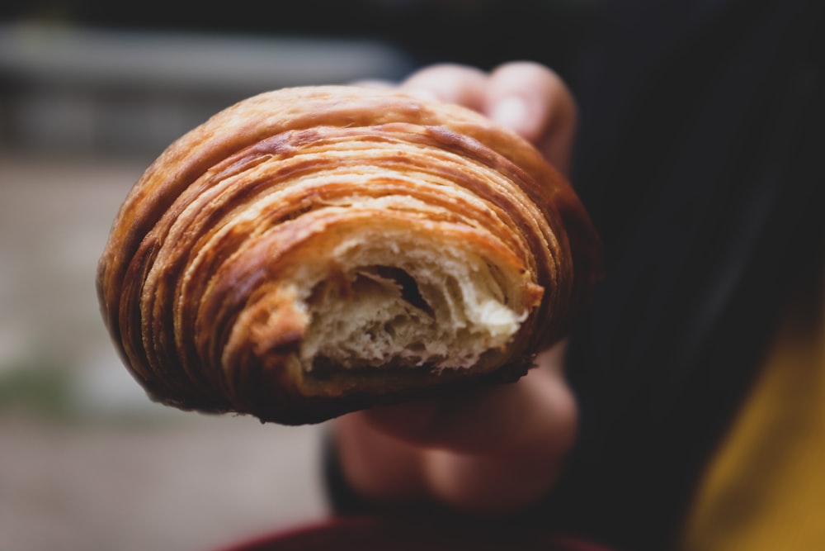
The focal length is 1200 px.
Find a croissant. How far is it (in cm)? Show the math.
Position in the image: (340, 255)
Opposite edges: (96, 284), (591, 230)
Apparent size = sqrt((591 - 96)**2 + (284 - 230)**2) = 498 px
Actual size ~ 9.5 cm
Distance from the camera = focal length * actual size / apparent size = 1200 * 9.5 / 498 = 22.9 cm
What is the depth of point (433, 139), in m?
0.239
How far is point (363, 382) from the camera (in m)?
0.230
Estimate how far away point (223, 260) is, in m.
0.224
